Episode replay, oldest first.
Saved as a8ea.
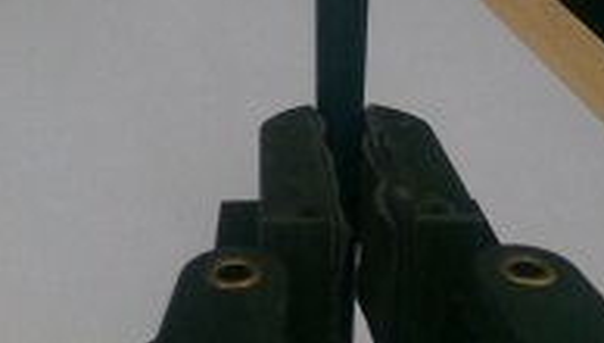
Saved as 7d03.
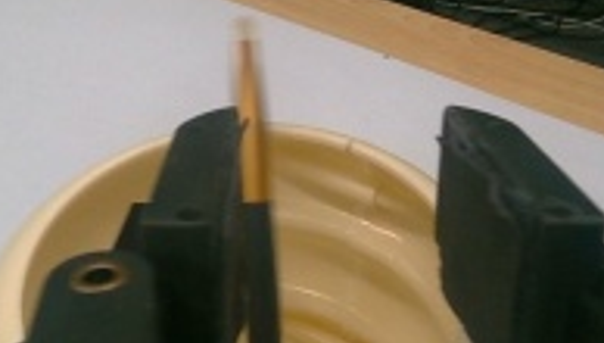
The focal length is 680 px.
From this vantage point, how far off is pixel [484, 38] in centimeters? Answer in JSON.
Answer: {"value_cm": 43.6}
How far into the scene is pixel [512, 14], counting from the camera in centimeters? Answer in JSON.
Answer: {"value_cm": 188.8}
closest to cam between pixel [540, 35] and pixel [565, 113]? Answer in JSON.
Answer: {"value": "pixel [565, 113]"}
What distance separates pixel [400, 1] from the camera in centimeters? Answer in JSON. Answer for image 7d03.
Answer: {"value_cm": 165.2}
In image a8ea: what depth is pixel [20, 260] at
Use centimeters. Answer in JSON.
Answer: {"value_cm": 27.3}
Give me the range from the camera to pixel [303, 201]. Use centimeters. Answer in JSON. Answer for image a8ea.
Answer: {"value_cm": 8.2}
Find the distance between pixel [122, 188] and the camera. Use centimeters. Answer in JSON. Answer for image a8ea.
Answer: {"value_cm": 30.5}
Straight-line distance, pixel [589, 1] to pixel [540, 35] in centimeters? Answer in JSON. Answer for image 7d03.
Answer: {"value_cm": 27.5}
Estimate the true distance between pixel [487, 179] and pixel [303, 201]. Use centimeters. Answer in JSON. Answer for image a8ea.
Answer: {"value_cm": 30.1}
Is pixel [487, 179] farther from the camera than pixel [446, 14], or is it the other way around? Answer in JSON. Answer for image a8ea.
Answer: {"value": "pixel [446, 14]"}
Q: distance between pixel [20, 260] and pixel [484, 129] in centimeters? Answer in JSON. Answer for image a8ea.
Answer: {"value_cm": 25.5}
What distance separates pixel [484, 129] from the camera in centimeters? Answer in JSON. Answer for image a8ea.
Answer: {"value_cm": 39.0}
